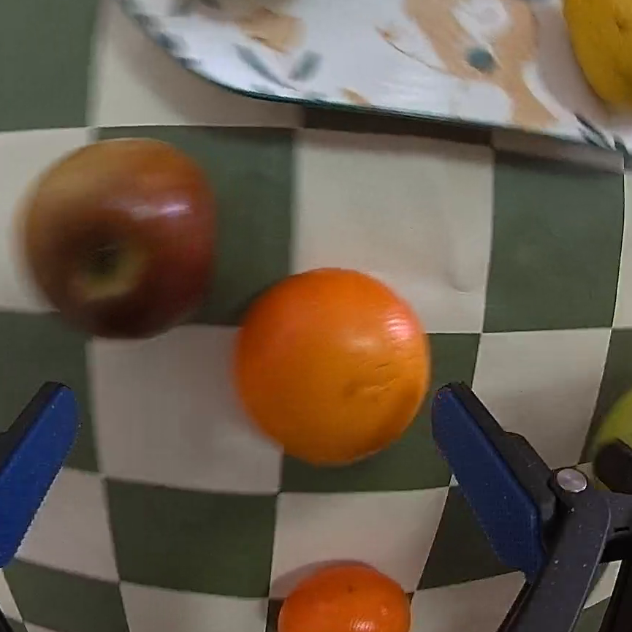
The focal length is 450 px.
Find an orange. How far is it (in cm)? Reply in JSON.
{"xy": [332, 354], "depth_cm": 12.2}
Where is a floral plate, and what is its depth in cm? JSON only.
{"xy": [438, 18], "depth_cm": 14.7}
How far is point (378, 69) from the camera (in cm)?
14.7
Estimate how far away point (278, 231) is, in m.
0.166
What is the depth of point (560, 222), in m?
0.161
